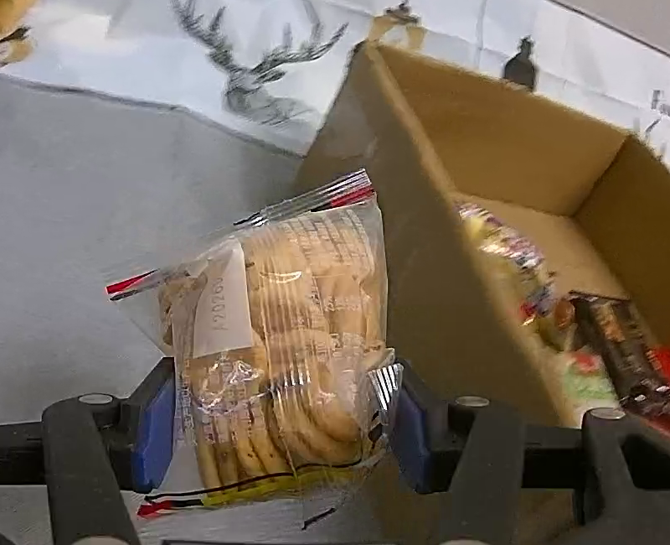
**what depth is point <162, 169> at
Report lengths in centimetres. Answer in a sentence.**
Relative to the camera, point <162, 169> sits at a depth of 41.2 centimetres.

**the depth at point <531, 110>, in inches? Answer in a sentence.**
Along the camera's viewing axis, point <531, 110> is 18.2 inches out.

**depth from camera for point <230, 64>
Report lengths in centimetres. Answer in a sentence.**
The range from the camera to point <230, 64> is 57.6 centimetres.

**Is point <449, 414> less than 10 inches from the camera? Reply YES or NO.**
YES.

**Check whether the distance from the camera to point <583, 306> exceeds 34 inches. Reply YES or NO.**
NO.

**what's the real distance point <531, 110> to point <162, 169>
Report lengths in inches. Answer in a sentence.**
Point <531, 110> and point <162, 169> are 11.2 inches apart.

